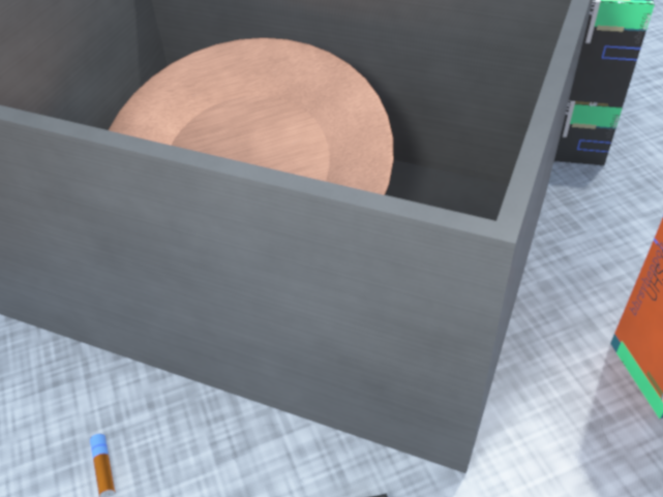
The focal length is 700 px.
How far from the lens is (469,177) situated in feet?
2.17

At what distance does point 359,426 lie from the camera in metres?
0.47

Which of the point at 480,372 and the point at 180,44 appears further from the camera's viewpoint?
the point at 180,44

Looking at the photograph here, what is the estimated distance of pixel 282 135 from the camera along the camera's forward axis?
22.52 inches

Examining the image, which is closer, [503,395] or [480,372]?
[480,372]

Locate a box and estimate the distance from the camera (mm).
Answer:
(606, 56), 588 mm

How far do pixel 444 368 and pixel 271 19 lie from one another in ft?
1.24

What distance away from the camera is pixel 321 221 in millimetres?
343

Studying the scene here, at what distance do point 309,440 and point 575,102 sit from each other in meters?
0.38

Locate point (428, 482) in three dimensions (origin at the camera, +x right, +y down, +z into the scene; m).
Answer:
(0.064, 0.153, 0.461)

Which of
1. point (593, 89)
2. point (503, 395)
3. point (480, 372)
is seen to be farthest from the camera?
point (593, 89)

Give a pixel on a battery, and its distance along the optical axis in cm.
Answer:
(102,466), 46.7 cm

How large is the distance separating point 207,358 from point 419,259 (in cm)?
21.2

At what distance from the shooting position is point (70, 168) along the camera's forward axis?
392 mm

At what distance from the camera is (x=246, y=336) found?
0.45 meters

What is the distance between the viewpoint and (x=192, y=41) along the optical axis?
2.220ft

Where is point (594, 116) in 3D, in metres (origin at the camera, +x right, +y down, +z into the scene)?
(0.237, -0.119, 0.632)

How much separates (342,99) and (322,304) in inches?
9.28

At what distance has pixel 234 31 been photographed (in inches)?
25.55
